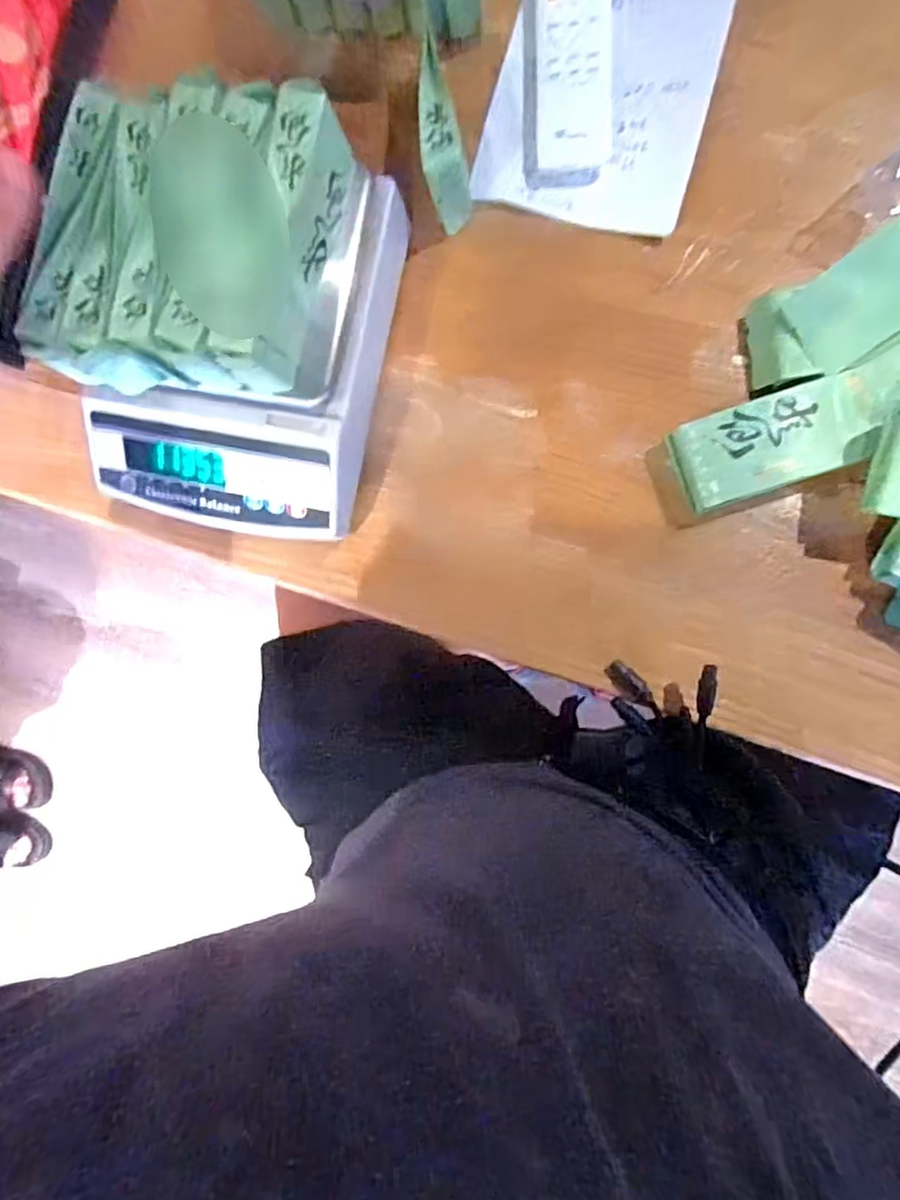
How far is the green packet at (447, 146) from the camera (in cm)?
43.5
